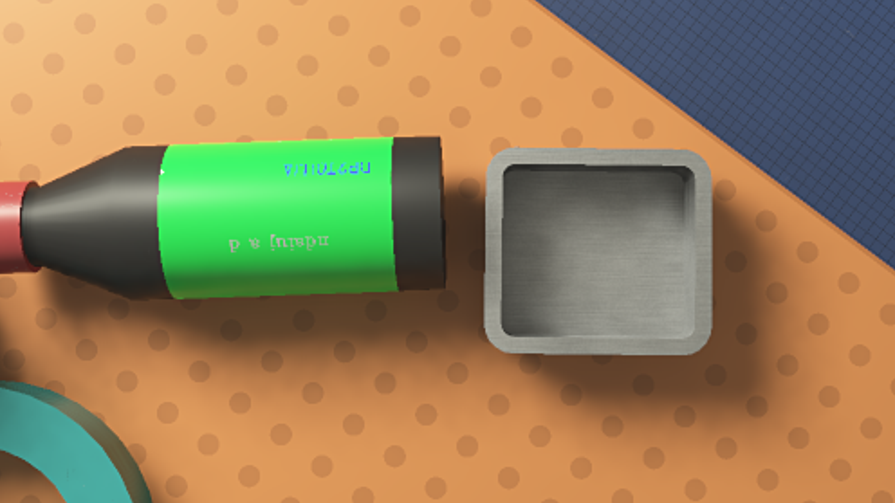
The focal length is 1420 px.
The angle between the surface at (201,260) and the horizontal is 33 deg.
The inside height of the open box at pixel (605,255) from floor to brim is 27 mm.
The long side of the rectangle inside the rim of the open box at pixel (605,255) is 62 mm.
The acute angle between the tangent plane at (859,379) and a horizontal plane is 0 deg.
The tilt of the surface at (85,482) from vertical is 90 deg.
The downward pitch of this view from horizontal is 88 deg.
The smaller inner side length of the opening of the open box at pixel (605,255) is 55 mm.
